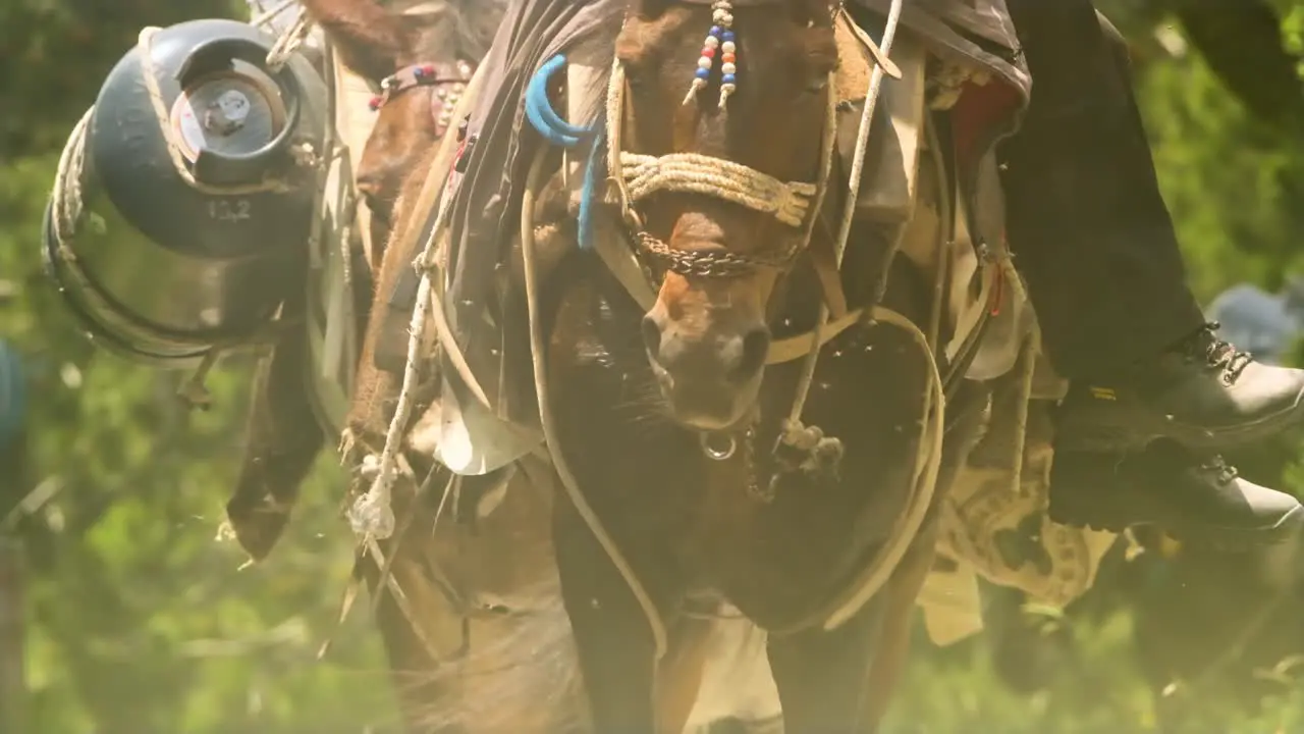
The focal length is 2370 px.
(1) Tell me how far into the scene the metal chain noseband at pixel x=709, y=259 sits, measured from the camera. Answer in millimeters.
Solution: About 2320 millimeters.
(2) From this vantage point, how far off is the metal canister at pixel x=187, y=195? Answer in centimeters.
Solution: 279.6 centimeters, roughly.
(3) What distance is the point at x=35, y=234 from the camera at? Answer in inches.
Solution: Around 116.4 inches.
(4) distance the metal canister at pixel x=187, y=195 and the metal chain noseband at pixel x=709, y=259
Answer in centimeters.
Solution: 77.4 centimeters or so.
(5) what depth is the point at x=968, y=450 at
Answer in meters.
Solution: Estimated at 2.739 meters.
